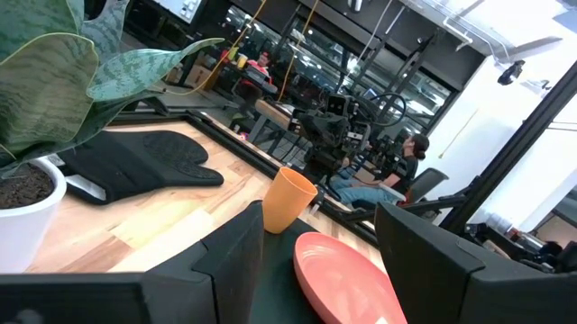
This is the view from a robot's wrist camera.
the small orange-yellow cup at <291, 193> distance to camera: 0.490 m
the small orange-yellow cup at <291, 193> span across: 0.068 m
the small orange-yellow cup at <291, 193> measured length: 0.123 m
